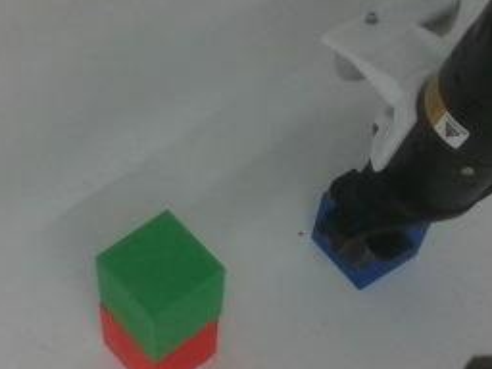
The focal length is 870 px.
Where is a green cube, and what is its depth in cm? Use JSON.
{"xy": [160, 273], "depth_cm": 45.7}
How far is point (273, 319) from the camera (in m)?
0.56
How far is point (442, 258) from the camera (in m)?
0.59
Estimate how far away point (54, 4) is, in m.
0.75
